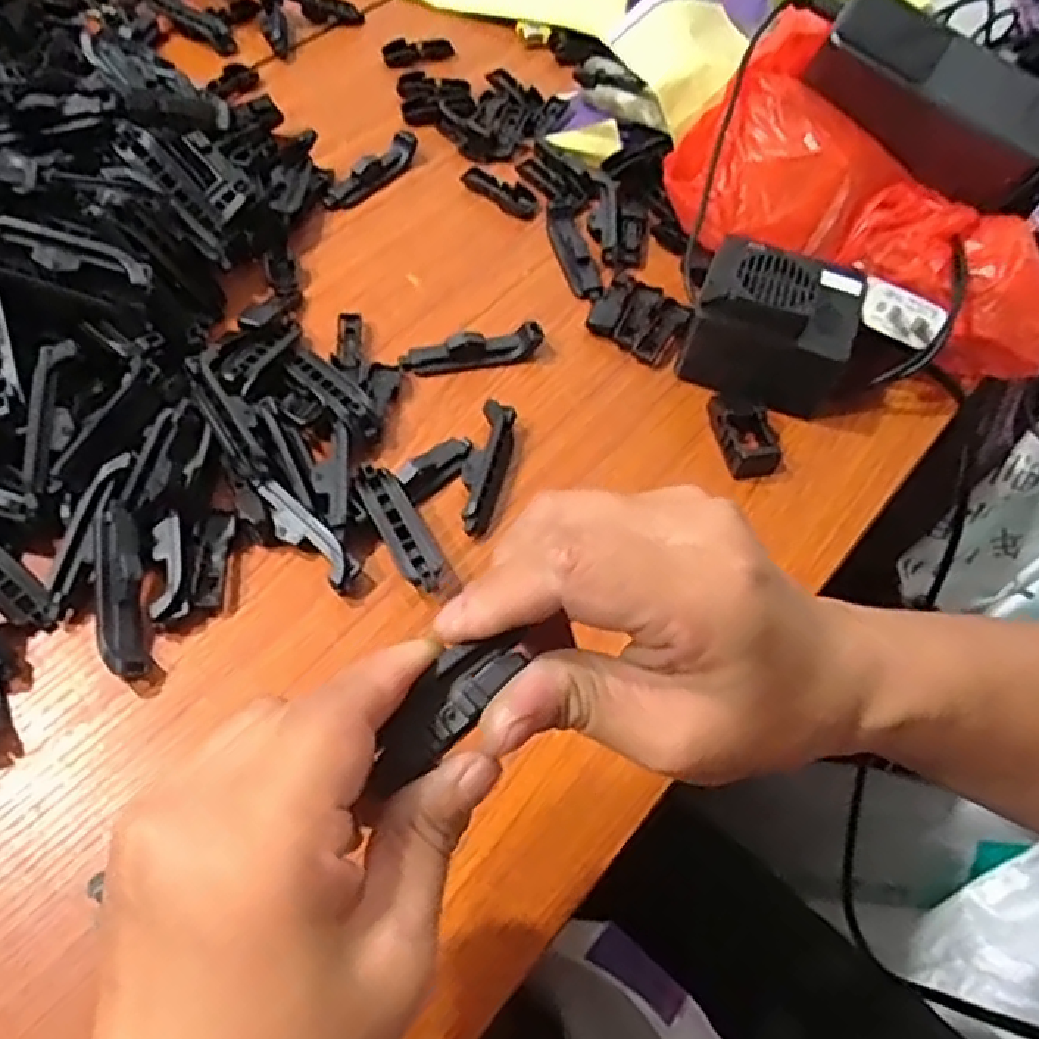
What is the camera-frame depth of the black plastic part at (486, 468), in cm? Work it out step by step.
Opposite edges: (508, 405), (466, 534)
True size across the line of sight ≈ 6.5 cm
Size in the image = sqrt((508 - 466)^2 + (534 - 405)^2) = 136 px
Focal length ≈ 850 px
Distance from the camera = focal length * true size / size in the image = 850 * 6.5 / 136 = 40.6 cm
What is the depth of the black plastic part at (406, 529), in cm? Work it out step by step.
Opposite edges: (363, 465), (438, 590)
True size across the line of sight ≈ 6.6 cm
Size in the image = sqrt((438 - 363)^2 + (590 - 465)^2) = 146 px
Distance from the camera = focal length * true size / size in the image = 850 * 6.6 / 146 = 38.4 cm
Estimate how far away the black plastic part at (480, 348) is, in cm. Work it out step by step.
Opposite edges: (398, 360), (544, 339)
True size across the line of sight ≈ 7.8 cm
Size in the image = sqrt((544 - 398)^2 + (360 - 339)^2) = 148 px
Distance from the camera = focal length * true size / size in the image = 850 * 7.8 / 148 = 44.8 cm
